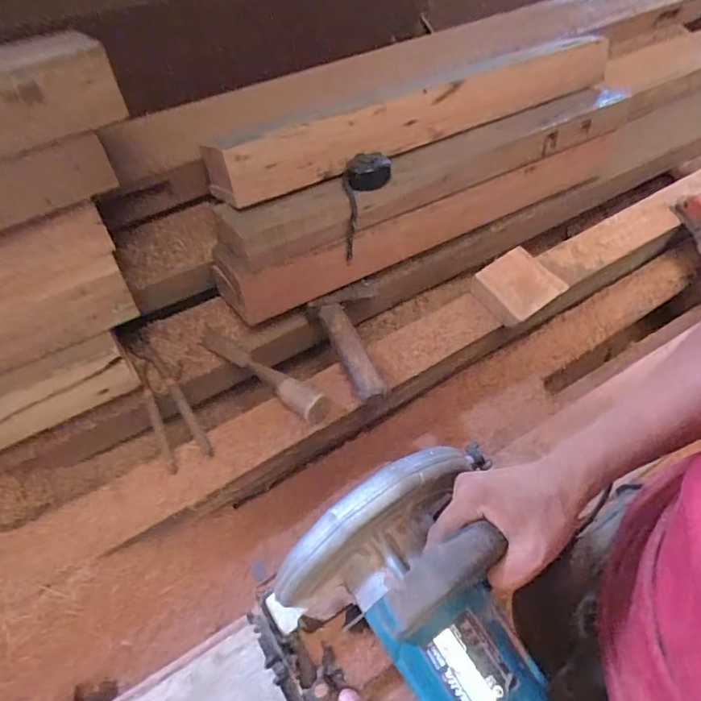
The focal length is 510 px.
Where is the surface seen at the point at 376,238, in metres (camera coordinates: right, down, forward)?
(0.039, -0.166, 0.764)

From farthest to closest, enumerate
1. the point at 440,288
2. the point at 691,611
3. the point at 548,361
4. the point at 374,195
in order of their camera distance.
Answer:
1. the point at 440,288
2. the point at 548,361
3. the point at 374,195
4. the point at 691,611

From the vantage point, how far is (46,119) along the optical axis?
0.516 m

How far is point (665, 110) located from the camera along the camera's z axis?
1184 mm

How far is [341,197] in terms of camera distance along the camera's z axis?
0.710m

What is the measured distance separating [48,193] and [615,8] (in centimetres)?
126.8

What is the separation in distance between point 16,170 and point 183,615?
0.526 m

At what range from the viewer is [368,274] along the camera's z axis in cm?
79.0

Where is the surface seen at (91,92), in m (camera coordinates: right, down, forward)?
(-0.265, -0.264, 0.527)

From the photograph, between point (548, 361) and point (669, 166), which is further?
point (669, 166)

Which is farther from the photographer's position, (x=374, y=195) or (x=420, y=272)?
(x=420, y=272)

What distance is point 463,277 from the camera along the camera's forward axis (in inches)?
40.03

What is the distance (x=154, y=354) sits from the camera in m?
0.731

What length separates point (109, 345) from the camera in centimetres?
62.4

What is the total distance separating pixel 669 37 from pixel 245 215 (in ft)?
4.042

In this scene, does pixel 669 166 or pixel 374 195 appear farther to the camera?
pixel 669 166

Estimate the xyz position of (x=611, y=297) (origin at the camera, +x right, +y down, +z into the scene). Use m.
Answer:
(0.466, -0.094, 0.917)

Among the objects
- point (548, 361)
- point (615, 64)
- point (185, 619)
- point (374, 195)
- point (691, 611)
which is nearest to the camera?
point (691, 611)

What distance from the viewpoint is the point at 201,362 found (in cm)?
74.7

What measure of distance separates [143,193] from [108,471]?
399 mm

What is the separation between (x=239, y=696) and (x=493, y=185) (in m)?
0.770

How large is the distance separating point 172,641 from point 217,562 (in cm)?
9.8

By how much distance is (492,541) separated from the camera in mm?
365
